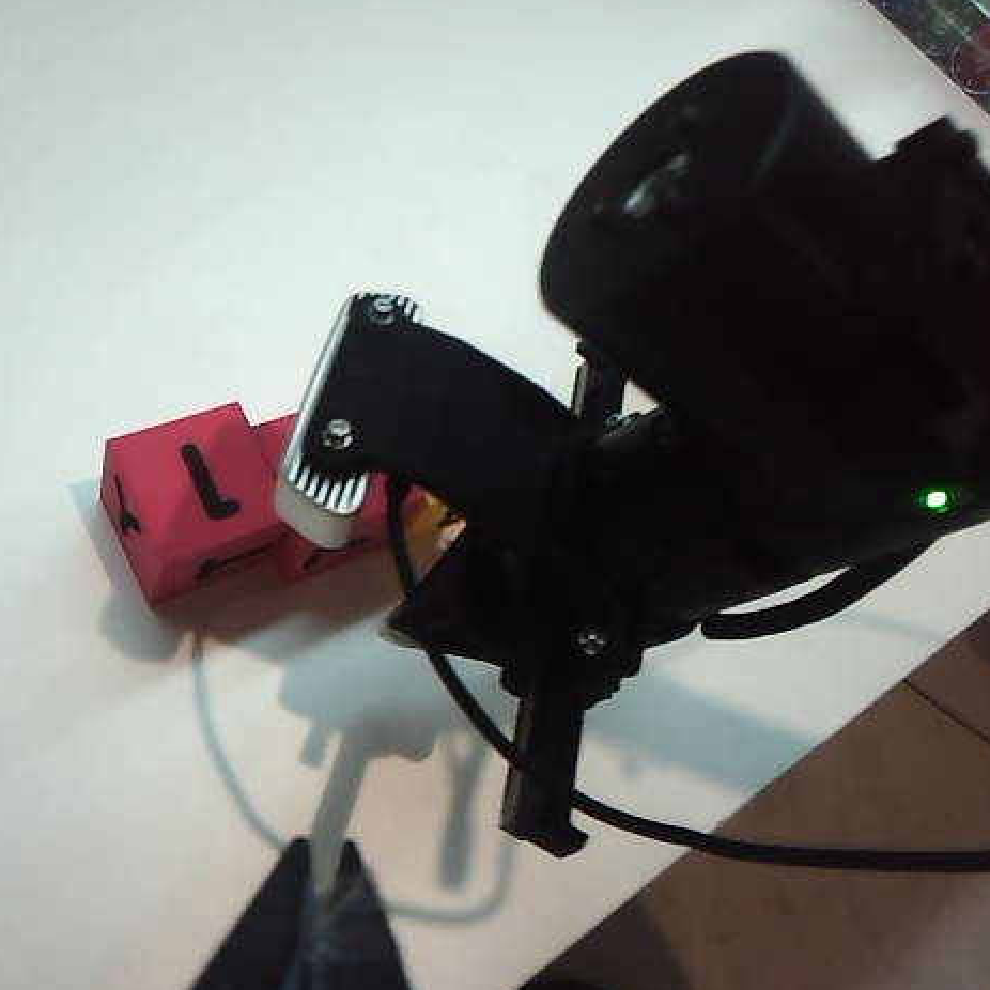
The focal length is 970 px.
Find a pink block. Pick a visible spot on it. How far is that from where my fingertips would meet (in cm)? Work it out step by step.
Where the fingertips would meet: at (321, 879), depth ≈ 9.5 cm
Pink block: at (187, 482), depth ≈ 32.2 cm
Forward = object depth - fingertip depth = 32.2 - 9.5 = 22.7 cm
Right of the fingertips ≈ -6.7 cm
Down from the fingertips ≈ -4.1 cm
Straight-line distance = √(forward² + right² + down²) = √(22.7² + (-6.7)² + (-4.1)²) = 24.0 cm
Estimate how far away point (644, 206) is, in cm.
18.3
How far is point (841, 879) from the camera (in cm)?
124.7
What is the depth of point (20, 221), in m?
0.42
